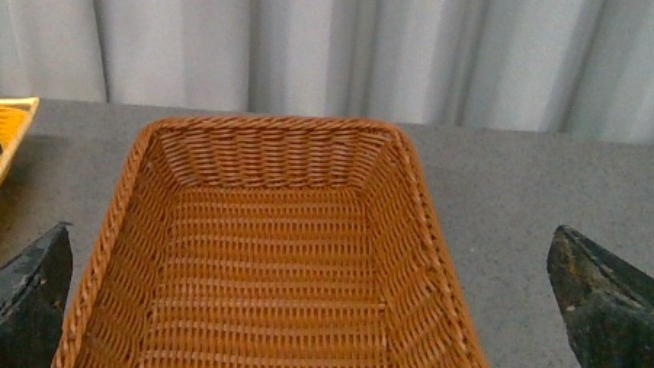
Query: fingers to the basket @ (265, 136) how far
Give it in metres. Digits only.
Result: 0.436
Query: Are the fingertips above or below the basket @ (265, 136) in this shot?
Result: below
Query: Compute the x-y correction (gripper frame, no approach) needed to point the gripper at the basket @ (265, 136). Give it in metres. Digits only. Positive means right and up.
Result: 0.004, -0.220
